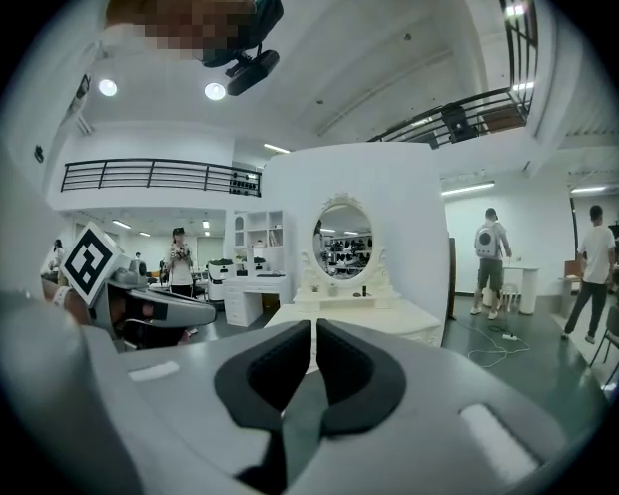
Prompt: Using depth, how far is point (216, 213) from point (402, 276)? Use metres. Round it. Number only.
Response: 4.42

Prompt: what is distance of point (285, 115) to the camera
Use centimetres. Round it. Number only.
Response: 391

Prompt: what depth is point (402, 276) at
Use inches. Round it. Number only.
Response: 44

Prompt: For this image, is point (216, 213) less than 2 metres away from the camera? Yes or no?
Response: no

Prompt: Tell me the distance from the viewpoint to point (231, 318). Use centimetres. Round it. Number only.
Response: 212

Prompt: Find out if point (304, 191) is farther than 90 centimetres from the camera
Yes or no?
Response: yes

